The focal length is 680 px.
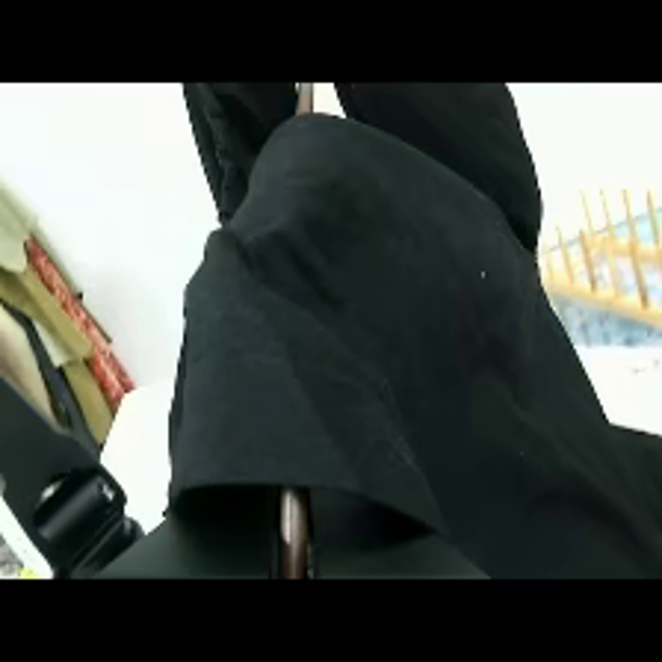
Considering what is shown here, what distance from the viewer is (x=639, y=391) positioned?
0.70 metres

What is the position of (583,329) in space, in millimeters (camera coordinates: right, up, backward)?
(364, 46, -833)

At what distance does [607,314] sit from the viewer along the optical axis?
2.754ft

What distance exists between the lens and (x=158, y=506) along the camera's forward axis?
2.851 feet

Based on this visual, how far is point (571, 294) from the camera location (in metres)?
0.88

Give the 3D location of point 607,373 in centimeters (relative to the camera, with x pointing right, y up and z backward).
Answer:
(35.0, -0.7, -74.3)

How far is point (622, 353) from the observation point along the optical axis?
0.77 meters

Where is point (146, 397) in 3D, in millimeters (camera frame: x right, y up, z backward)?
(-252, -54, -1209)

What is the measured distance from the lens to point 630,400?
69.0cm

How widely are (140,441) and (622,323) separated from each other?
27.37 inches

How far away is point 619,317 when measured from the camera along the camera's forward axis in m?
0.82

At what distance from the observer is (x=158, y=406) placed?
1152 millimetres

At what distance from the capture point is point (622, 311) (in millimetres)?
818
